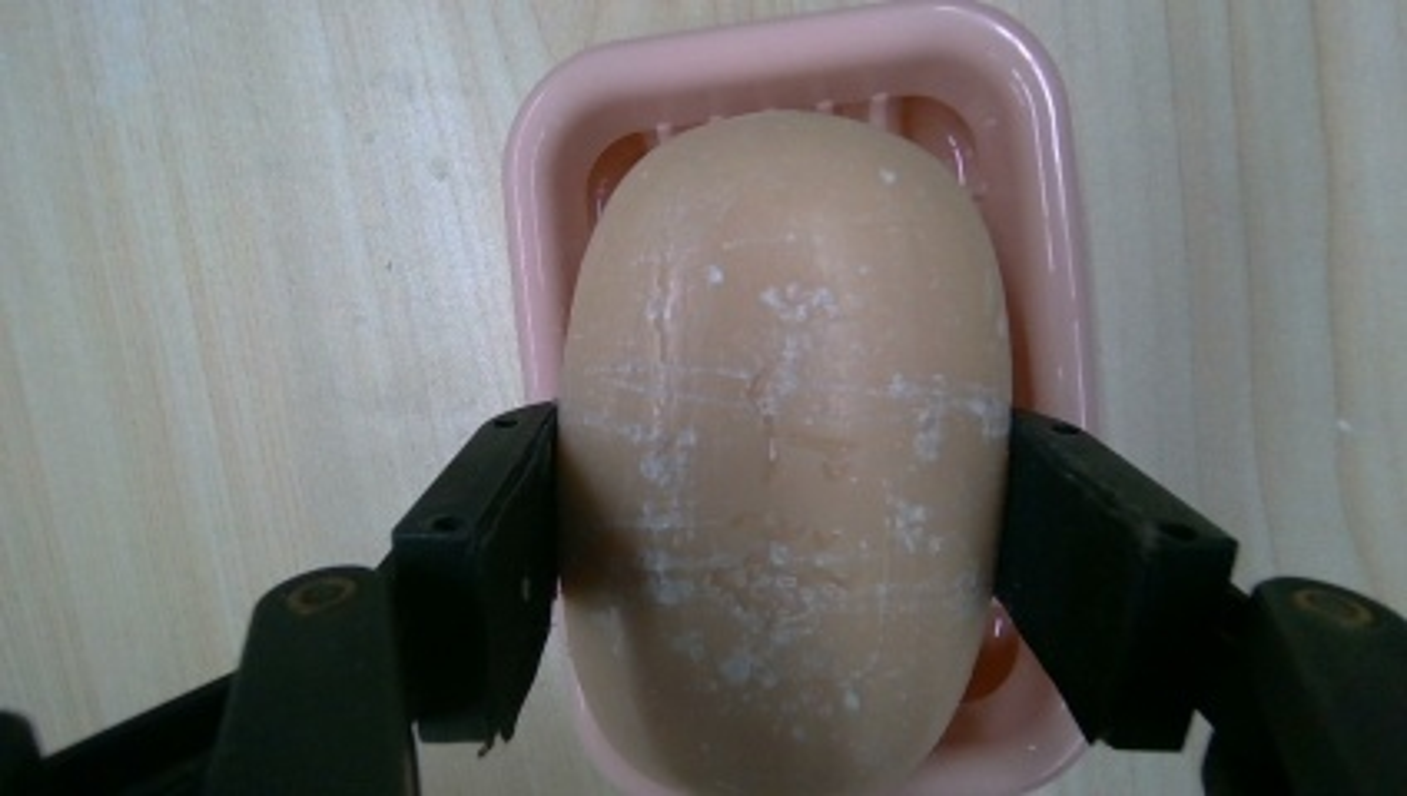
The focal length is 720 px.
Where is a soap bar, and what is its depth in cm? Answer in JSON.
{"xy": [784, 419], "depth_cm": 7.6}
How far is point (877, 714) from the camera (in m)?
0.079
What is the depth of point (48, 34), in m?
0.146
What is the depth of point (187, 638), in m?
0.155
